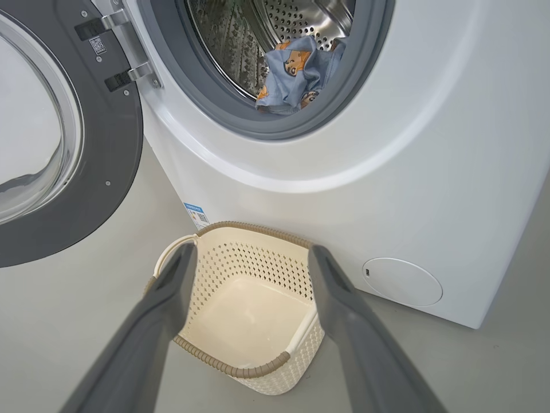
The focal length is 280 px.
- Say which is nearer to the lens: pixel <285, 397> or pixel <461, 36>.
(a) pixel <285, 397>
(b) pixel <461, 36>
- (b)
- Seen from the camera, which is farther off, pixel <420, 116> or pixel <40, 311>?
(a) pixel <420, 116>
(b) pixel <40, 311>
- (b)
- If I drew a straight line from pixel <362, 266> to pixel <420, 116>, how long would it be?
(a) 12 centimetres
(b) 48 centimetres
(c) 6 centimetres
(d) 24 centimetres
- (d)
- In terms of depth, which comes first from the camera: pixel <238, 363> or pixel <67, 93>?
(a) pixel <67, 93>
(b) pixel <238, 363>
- (a)
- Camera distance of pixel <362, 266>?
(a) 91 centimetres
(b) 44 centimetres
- (b)
